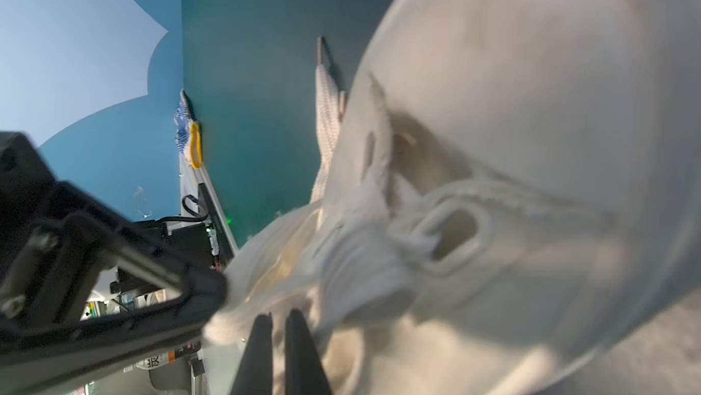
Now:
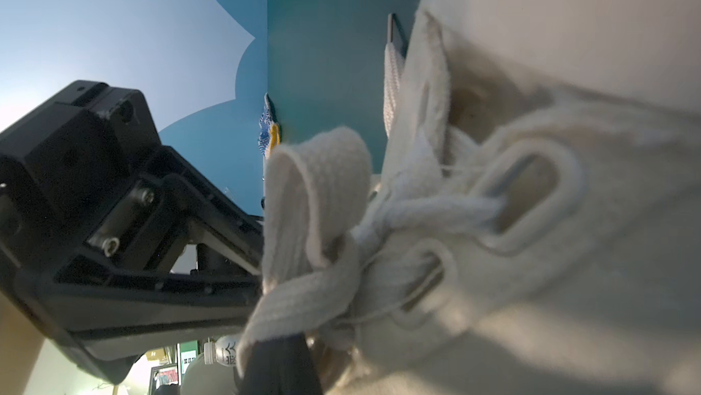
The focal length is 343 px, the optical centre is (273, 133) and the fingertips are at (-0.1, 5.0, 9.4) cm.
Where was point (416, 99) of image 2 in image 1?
[361, 142]
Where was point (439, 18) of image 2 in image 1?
[383, 85]
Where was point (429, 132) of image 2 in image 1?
[376, 175]
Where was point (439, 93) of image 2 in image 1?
[385, 145]
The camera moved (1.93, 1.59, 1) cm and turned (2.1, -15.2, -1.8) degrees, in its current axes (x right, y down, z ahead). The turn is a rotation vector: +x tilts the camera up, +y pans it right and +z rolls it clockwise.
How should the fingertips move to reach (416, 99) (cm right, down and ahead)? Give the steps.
Match in image 1: (361, 142)
Lens distortion: small
Without the rotation = (361, 142) rotated by (-2.1, 15.2, 1.8) degrees = (467, 161)
Disparity in y = 161 − 99 = 62 px
Pixels from centre = 161 − 133 = 28 px
Depth = (focal length × move down − pixels from centre × move ahead) / disparity = (343 × 1.59 − 28 × 1) / 62 = (545.37 − 28) / 62 = 517.37 / 62 = 8.3 cm
Right of the camera = (x − centre x) × depth / focal length = (416 − 273) × 8.3 / 343 = 3.5 cm
Down from the camera = (y − centre y) × depth / focal length = (99 − 133) × 8.3 / 343 = -0.8 cm
Offset = (right, down, depth) − fingertips = (3.5, -0.8, 8.3) − (-0.1, 5.0, 9.4) = (3.6, -5.8, -1.1) cm
Would the fingertips close on that exact spot? no
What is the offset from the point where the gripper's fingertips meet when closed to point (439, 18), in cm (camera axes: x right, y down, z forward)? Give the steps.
Match in image 1: (383, 85)
Lens distortion: small
Without the rotation = (383, 85) rotated by (-2.1, 15.2, 1.8) degrees = (496, 98)
Disparity in y = 98 − 18 = 80 px
Pixels from centre = 98 − 133 = -35 px
Depth = (focal length × move down − pixels from centre × move ahead) / disparity = (343 × 1.59 − (-35) × 1) / 80 = (545.37 − (-35)) / 80 = 580.37 / 80 = 7.3 cm
Right of the camera = (x − centre x) × depth / focal length = (439 − 273) × 7.3 / 343 = 3.5 cm
Down from the camera = (y − centre y) × depth / focal length = (18 − 133) × 7.3 / 343 = -2.4 cm
Offset = (right, down, depth) − fingertips = (3.5, -2.4, 7.3) − (-0.1, 5.0, 9.4) = (3.6, -7.4, -2.1) cm
Would the fingertips close on that exact spot? no
